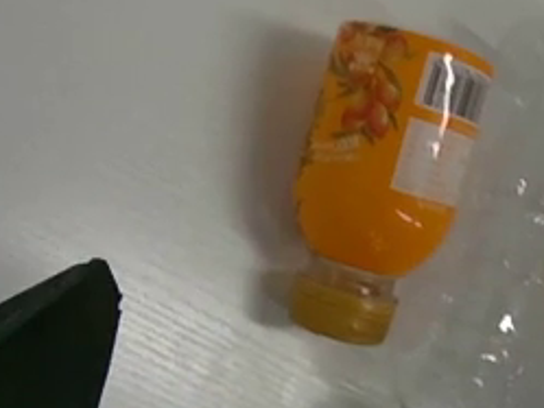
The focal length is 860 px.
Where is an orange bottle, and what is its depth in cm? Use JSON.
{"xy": [392, 138], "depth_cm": 29.8}
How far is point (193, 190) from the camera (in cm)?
31.9
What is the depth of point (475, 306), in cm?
38.9
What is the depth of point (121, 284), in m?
0.30
